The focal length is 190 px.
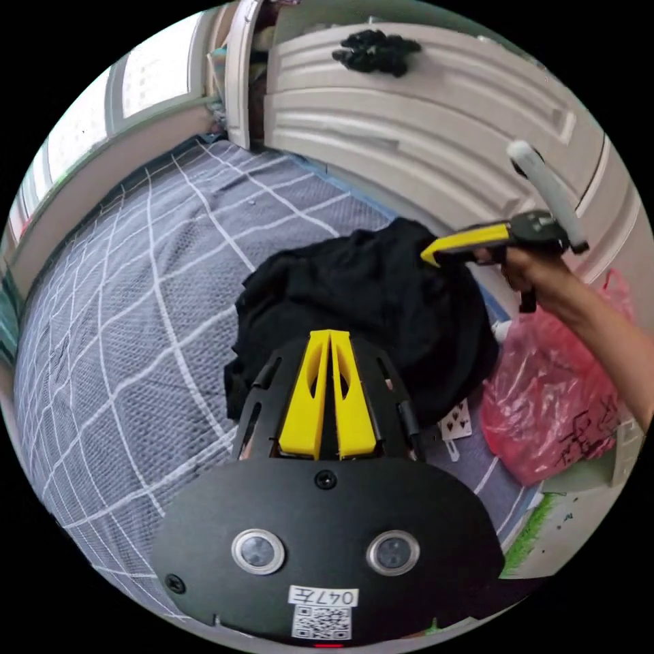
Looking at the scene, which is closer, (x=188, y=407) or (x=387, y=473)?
(x=387, y=473)

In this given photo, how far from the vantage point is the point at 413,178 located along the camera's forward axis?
11.04 inches

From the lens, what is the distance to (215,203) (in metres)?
0.405

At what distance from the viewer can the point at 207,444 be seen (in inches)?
7.75

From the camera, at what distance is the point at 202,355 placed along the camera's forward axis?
24.7cm

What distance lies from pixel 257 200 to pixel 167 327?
37.6cm

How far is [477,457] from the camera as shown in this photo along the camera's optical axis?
19.8 cm

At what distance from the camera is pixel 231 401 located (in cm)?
22.1

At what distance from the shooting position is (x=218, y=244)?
13.45 inches

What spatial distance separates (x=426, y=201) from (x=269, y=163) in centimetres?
52.8

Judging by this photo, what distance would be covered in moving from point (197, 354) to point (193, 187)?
0.643 m

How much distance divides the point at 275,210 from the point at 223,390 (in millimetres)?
398

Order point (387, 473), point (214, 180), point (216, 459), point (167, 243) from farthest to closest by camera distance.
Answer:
point (214, 180) → point (167, 243) → point (216, 459) → point (387, 473)

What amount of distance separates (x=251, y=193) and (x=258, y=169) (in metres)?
0.150

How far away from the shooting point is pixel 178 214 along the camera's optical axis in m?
0.381

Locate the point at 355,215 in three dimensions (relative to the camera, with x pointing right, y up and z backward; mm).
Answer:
(58, 257, -377)

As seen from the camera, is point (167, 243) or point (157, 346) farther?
point (167, 243)

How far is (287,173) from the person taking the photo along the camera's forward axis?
458 millimetres

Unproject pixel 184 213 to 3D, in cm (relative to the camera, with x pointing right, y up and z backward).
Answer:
(-40.4, 33.1, -38.1)

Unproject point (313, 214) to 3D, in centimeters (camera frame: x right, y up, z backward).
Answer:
(-3.5, 26.0, -38.0)

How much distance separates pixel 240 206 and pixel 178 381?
43.1 cm

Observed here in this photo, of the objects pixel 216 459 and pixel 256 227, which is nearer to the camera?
pixel 216 459

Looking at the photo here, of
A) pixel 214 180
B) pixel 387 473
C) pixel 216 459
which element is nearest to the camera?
pixel 387 473
